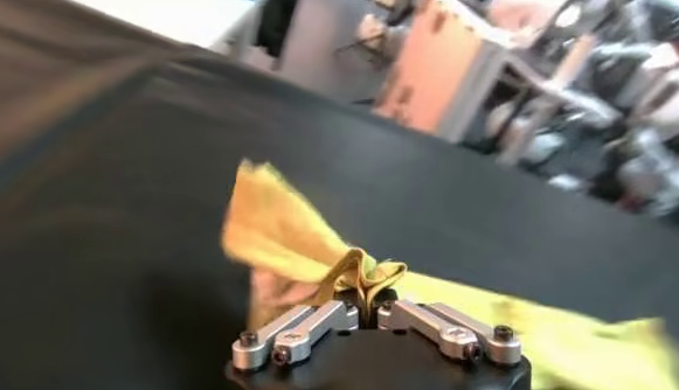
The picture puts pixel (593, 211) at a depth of 67 centimeters.
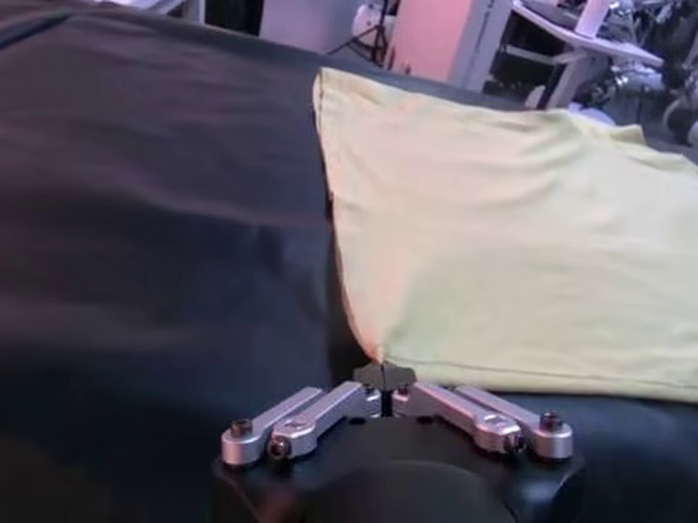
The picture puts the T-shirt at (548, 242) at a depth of 40 centimeters.
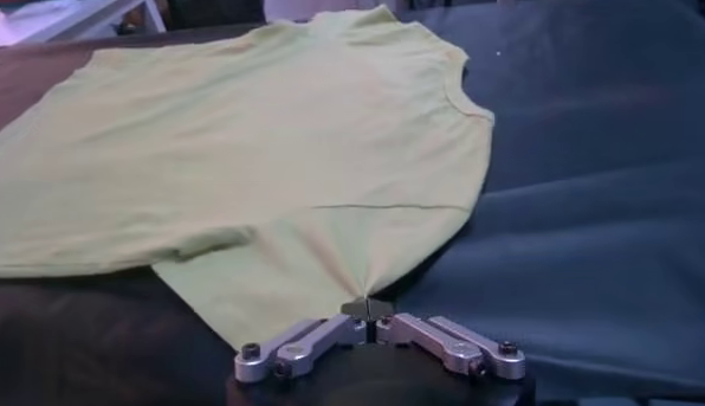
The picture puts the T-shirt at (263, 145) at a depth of 40 centimeters.
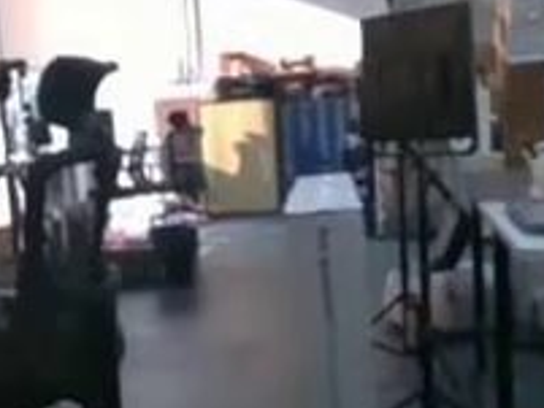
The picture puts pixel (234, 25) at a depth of 769 centimeters.
